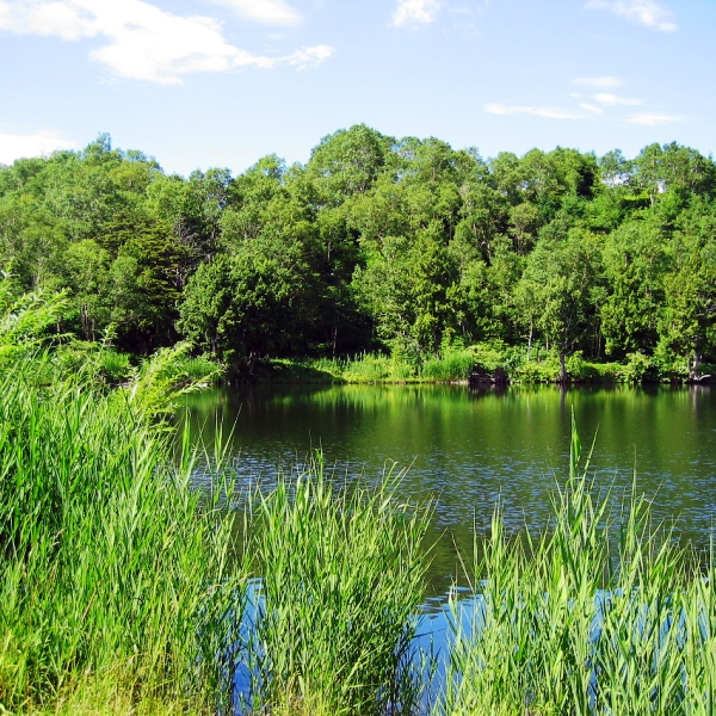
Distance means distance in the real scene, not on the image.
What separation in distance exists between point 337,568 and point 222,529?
118 centimetres

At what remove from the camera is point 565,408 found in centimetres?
3925

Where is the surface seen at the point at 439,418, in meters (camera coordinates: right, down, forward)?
(3.59, 2.64, 35.59)

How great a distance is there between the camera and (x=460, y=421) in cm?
3434

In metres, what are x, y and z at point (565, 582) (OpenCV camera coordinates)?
(1.49, 1.62, 5.83)

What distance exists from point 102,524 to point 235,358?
148 feet

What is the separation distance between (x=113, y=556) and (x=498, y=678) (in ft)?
9.89

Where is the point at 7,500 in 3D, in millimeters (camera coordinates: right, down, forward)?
(-3021, 1230, 6996)

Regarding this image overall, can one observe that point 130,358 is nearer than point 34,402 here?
No

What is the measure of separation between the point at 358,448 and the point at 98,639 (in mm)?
20955

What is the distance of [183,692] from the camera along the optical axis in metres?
6.47

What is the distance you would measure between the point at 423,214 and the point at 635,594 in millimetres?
66662

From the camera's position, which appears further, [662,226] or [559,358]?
[662,226]

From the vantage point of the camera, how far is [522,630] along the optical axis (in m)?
6.09

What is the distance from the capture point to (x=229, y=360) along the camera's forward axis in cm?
5069

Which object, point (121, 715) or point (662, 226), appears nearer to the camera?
point (121, 715)

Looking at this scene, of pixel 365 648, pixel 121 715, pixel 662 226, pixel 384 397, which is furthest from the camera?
pixel 662 226

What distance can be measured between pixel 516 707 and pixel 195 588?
262cm

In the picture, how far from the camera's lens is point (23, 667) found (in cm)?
563

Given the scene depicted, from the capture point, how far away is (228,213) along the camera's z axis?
202 feet

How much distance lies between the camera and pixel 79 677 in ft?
20.5

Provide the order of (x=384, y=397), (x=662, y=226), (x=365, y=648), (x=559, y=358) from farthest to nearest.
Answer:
(x=662, y=226), (x=559, y=358), (x=384, y=397), (x=365, y=648)

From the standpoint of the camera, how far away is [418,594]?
772 cm
